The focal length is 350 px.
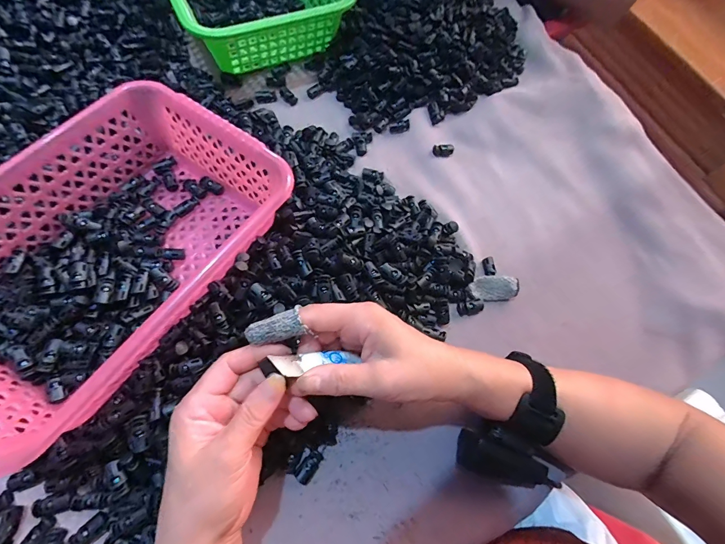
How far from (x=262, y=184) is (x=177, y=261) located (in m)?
0.12

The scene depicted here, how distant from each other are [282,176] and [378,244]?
0.372 ft

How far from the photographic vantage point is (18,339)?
0.30 m

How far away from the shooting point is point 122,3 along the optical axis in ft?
1.60

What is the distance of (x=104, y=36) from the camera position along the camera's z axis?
465 millimetres

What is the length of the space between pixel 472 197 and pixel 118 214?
40.4 cm

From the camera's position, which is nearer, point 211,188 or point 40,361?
point 40,361

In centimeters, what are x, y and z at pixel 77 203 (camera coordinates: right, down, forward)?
(-29.5, -7.1, 35.7)

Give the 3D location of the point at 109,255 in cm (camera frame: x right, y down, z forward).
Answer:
(-25.3, -1.6, 34.6)

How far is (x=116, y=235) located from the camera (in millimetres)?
347

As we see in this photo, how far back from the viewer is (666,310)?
381mm

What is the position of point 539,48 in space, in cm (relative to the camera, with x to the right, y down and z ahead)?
(28.4, -35.9, 55.5)

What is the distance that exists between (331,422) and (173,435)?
0.14 meters

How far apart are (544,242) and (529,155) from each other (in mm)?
119

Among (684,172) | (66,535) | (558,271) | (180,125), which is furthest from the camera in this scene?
(684,172)

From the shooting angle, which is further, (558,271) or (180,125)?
(558,271)

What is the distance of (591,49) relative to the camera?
1.28m

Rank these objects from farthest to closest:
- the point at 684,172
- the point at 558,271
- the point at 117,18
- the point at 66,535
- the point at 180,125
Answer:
the point at 684,172, the point at 117,18, the point at 558,271, the point at 180,125, the point at 66,535

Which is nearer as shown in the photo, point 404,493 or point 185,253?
point 404,493

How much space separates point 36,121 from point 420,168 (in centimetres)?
43.1

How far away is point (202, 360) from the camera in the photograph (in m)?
0.30

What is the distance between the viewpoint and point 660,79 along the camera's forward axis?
109.4cm

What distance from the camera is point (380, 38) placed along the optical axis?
18.22 inches
